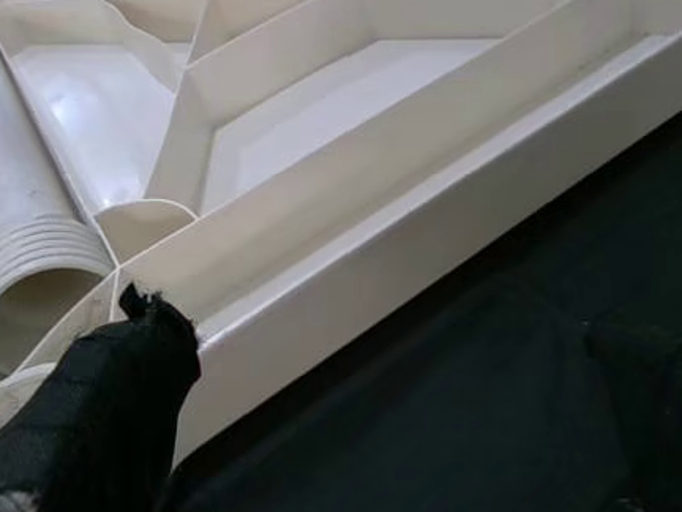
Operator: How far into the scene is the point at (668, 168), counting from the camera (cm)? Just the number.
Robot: 21.2
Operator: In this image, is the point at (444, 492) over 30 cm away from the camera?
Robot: no
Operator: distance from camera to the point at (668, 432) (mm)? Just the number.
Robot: 79
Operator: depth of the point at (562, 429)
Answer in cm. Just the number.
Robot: 16.2
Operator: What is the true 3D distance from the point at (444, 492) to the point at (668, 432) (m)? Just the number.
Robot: 0.088
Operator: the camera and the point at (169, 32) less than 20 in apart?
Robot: yes
